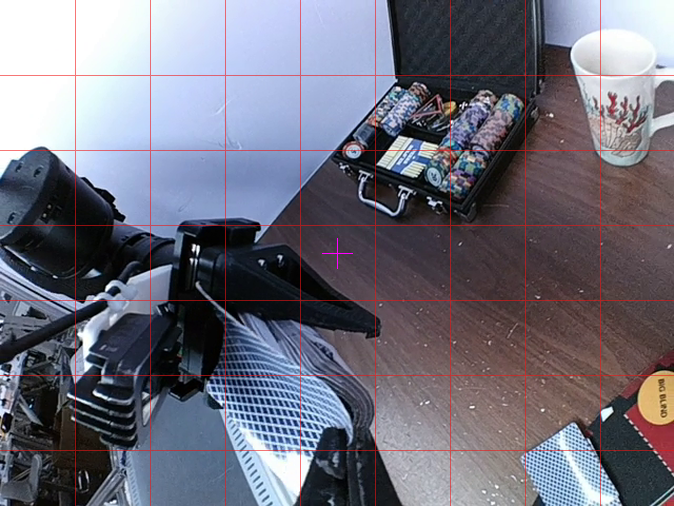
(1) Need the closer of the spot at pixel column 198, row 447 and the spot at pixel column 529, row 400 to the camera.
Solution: The spot at pixel column 529, row 400
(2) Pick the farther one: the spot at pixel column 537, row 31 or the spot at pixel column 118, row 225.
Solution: The spot at pixel column 537, row 31
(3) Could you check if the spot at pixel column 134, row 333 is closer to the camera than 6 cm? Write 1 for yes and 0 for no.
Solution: 0
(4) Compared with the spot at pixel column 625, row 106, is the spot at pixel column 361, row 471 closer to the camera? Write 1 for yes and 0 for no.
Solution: 1
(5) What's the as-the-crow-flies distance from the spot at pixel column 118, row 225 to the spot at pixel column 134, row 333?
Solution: 12.7 cm
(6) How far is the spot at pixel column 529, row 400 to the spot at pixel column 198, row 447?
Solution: 51.2 cm
